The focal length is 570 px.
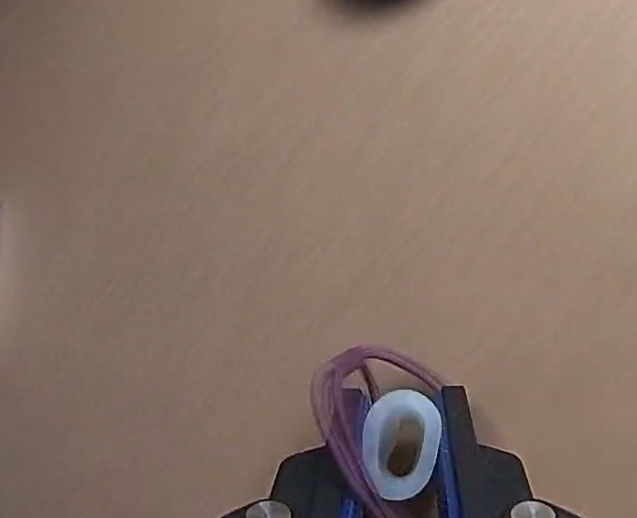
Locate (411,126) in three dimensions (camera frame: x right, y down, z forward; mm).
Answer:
(25, -37, 155)

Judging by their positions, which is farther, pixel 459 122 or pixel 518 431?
pixel 459 122

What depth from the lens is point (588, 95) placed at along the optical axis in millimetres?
132

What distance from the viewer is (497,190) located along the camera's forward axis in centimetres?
13.9

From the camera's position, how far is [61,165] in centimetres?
23.4

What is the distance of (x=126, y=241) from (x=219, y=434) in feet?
0.260

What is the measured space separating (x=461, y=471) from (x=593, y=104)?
0.321ft

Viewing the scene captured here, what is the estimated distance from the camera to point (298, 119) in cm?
17.5

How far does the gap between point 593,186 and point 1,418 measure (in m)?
0.244

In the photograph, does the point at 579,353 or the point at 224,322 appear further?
the point at 224,322

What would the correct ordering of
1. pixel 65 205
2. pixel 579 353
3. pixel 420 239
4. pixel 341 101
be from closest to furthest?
pixel 579 353 < pixel 420 239 < pixel 341 101 < pixel 65 205

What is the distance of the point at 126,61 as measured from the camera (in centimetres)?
23.0

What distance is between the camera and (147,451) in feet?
0.571

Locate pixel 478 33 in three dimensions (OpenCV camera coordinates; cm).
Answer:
(4.5, -6.5, 15.2)

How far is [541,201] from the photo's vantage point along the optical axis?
132 mm

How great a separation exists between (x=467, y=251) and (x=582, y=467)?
60 millimetres

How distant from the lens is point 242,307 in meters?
0.168

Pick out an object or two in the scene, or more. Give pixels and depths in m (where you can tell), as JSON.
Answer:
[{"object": "white ring", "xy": [400, 444]}, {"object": "tan blanket", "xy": [581, 171], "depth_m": 0.129}]
